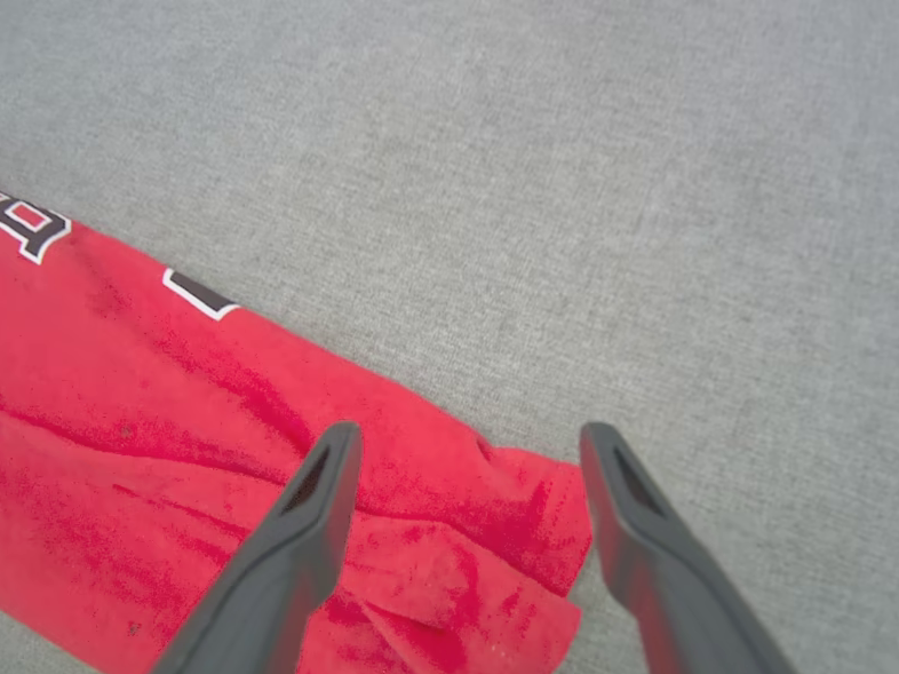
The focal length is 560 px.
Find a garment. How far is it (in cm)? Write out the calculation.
Pixel: (70, 415)
Edge pixels: (35, 628), (217, 295)
Apparent size = sqrt((217 - 35)^2 + (628 - 295)^2) = 379 px
Real size: about 13.0 cm
Distance from the camera = focal length * real size / apparent size = 560 * 13.0 / 379 = 19.2 cm
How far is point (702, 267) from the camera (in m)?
0.201
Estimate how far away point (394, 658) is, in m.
0.168
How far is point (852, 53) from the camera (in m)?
0.234
